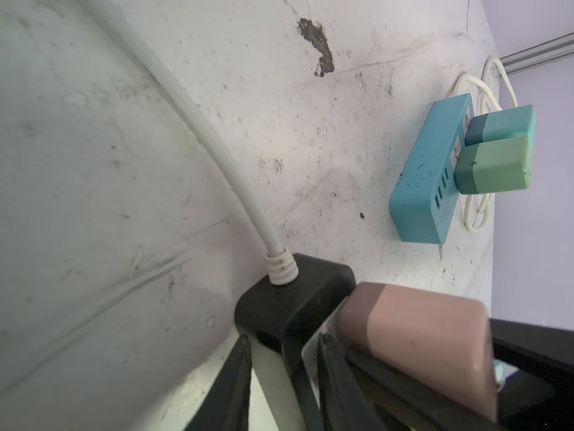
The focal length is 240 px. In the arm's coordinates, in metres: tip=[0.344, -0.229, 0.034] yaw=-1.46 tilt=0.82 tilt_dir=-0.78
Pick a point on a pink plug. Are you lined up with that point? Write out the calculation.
Pink plug: at (413, 331)
Going straight down, the gripper lands at: (284, 351)
Gap right in the picture ≈ 0.021 m
Gap up in the picture ≈ 0.014 m
Picture right, in the arm's axes = (cos(yaw), sin(yaw)) = (cos(-1.46), sin(-1.46)) = (0.111, -0.994)
Picture up, in the arm's axes = (-sin(yaw), cos(yaw)) = (0.994, 0.111)
Move = gap right × picture right + gap up × picture up = 0.021 × (0.111, -0.994) + 0.014 × (0.994, 0.111) = (0.016, -0.019) m
New position = tip + move = (0.344, -0.229) + (0.016, -0.019) = (0.360, -0.248) m
Distance to move = √(0.016² + (-0.019)²) = 0.025 m
Lined up (within 0.02 m)? 0.025 ≥ 0.02, so no
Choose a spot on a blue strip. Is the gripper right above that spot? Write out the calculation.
Blue strip: at (428, 172)
Going straight down, the gripper lands at: (284, 351)
Gap right in the picture ≈ 0.156 m
Gap up in the picture ≈ 0.081 m
Picture right, in the arm's axes = (cos(yaw), sin(yaw)) = (cos(-1.46), sin(-1.46)) = (0.111, -0.994)
Picture up, in the arm's axes = (-sin(yaw), cos(yaw)) = (0.994, 0.111)
Move = gap right × picture right + gap up × picture up = 0.156 × (0.111, -0.994) + 0.081 × (0.994, 0.111) = (0.098, -0.146) m
New position = tip + move = (0.344, -0.229) + (0.098, -0.146) = (0.442, -0.375) m
Distance to move = √(0.098² + (-0.146)²) = 0.176 m
Lined up (within 0.02 m)? 0.176 ≥ 0.02, so no
